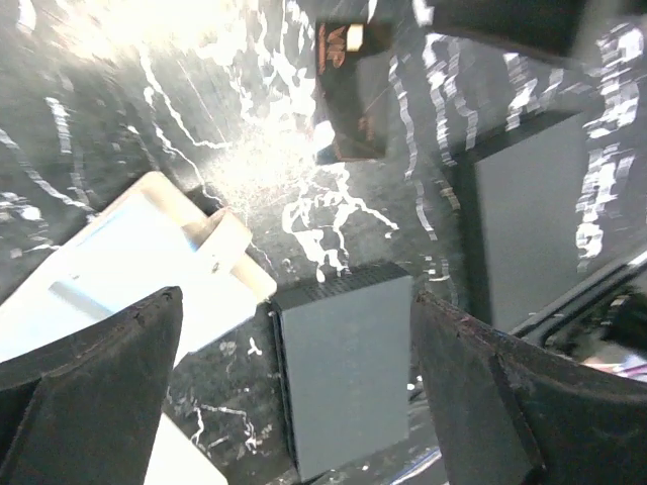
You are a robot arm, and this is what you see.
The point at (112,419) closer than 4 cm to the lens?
Nope

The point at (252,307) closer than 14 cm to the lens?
Nope

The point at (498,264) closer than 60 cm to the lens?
Yep

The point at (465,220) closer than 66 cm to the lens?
Yep

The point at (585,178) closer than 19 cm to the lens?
Nope

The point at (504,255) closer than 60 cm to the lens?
Yep

